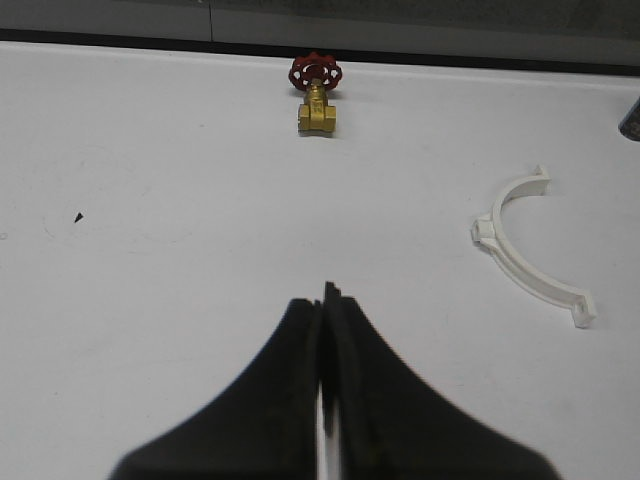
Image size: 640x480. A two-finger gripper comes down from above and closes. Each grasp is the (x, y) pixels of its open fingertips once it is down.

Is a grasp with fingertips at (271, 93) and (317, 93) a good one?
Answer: No

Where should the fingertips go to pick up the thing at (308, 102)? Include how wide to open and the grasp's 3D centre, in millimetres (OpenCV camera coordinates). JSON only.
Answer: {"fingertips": [[293, 98], [336, 102]], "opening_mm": 42, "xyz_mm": [-6, -114, 474]}

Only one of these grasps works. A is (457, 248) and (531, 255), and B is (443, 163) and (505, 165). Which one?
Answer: A

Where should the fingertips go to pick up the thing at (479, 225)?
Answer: [[460, 232], [509, 237]]

